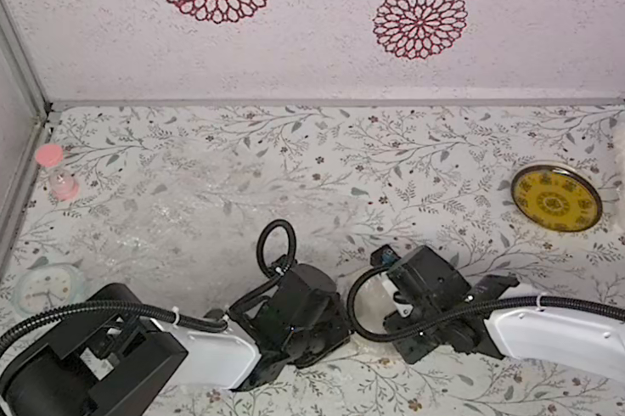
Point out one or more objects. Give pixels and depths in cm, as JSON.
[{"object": "white round clock", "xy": [38, 290], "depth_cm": 95.0}, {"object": "small pink cup", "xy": [64, 187], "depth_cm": 108.3}]
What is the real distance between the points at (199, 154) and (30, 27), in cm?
37.7
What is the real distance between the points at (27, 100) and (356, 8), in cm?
65.8
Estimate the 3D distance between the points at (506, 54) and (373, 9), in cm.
28.0
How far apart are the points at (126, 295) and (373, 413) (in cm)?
46.9
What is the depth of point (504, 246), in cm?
103.4
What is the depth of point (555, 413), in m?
0.866
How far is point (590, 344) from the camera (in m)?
0.540
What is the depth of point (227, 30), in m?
1.156
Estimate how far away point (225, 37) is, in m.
1.164
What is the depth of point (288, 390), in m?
0.884
